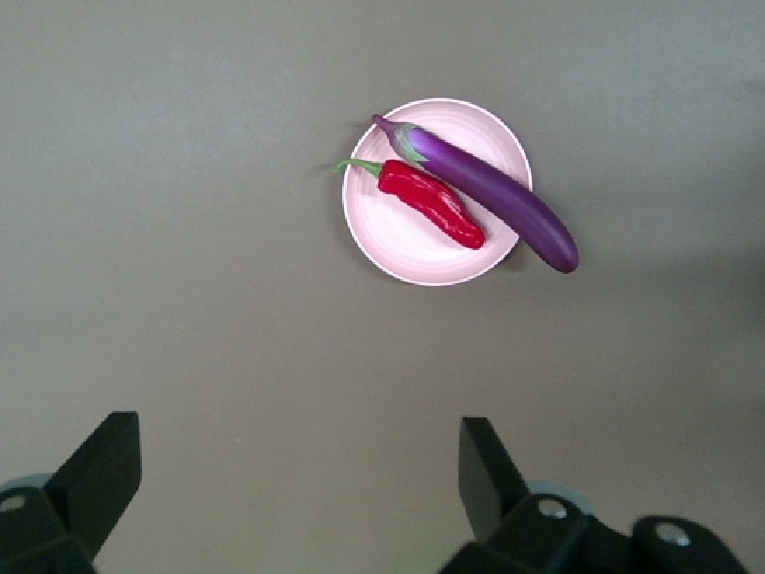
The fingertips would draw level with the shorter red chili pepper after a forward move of 16.1 inches.
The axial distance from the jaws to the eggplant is 15.2 inches.
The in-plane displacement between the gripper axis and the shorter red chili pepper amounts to 3.9 inches right and 3.2 inches up.
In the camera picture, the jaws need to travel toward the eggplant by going up.
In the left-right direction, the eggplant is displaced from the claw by 5.0 inches right.
